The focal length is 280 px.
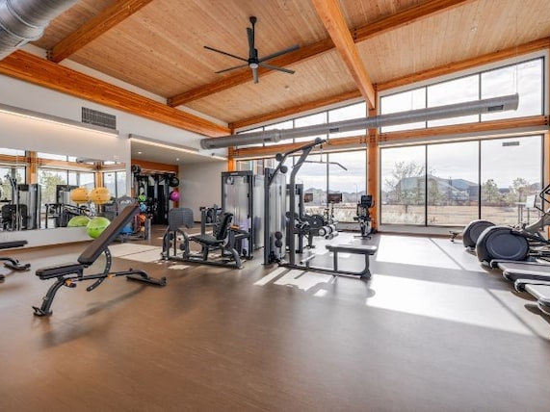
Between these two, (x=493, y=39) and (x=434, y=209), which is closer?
(x=493, y=39)

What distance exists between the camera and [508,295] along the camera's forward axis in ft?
10.0

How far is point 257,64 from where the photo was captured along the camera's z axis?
5.18 meters

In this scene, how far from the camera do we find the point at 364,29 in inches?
225

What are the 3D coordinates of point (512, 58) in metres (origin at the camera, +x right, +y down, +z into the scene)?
(5.91, -3.67, 7.00)

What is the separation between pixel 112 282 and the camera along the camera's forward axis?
3.62 metres

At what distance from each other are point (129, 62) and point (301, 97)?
195 inches

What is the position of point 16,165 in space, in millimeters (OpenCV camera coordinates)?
(-5182, -821, 5751)

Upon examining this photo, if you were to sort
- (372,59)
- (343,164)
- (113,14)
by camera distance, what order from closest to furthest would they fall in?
(113,14) → (372,59) → (343,164)

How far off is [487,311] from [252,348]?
7.37 ft

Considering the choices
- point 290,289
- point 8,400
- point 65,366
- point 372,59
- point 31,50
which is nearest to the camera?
point 8,400

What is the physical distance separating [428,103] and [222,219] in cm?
697

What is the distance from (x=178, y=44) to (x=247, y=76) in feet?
6.18

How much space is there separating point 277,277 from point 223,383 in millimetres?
2253

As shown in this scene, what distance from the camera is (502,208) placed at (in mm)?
7457

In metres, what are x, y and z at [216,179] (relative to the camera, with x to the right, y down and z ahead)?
(-2.36, -1.06, 11.44)

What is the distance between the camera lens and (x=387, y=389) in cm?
157

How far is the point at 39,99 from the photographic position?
19.3ft

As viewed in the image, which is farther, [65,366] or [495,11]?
[495,11]

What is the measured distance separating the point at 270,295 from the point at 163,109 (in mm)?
7220

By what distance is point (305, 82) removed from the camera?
8.01 m

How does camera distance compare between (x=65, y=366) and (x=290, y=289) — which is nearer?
(x=65, y=366)

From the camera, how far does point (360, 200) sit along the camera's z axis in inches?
306
